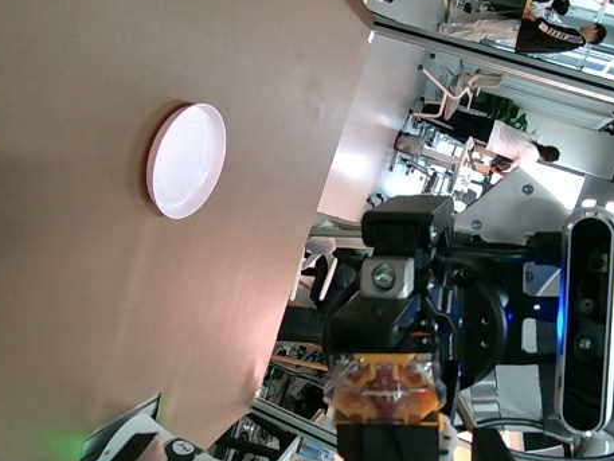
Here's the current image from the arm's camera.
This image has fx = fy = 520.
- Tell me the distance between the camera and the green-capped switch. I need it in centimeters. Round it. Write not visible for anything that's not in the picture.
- not visible
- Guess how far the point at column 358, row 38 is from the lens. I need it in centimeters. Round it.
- Estimated at 139 centimeters.
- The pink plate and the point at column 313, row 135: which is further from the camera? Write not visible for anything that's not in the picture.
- The point at column 313, row 135 is further away.
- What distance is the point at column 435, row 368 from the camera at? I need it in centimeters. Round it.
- It's about 16 centimeters away.
